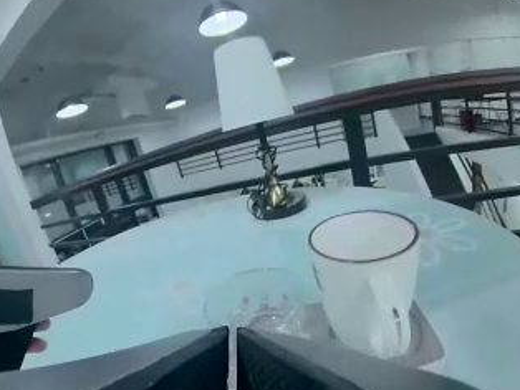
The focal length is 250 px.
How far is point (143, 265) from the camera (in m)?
0.489
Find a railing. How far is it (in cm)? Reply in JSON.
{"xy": [446, 86], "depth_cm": 57.4}
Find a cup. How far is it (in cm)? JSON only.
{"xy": [376, 278], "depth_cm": 13.6}
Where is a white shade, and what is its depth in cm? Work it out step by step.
Pixel: (252, 93)
Edge pixels: (217, 88), (277, 73)
Size in pixels = sqrt((277 - 217)**2 + (88 - 73)**2) = 62 px
Actual size ~ 12.2 cm
Depth = focal length * actual size / size in pixels = 250 * 12.2 / 62 = 49.2 cm
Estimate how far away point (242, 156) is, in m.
6.126
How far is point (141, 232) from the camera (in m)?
0.717
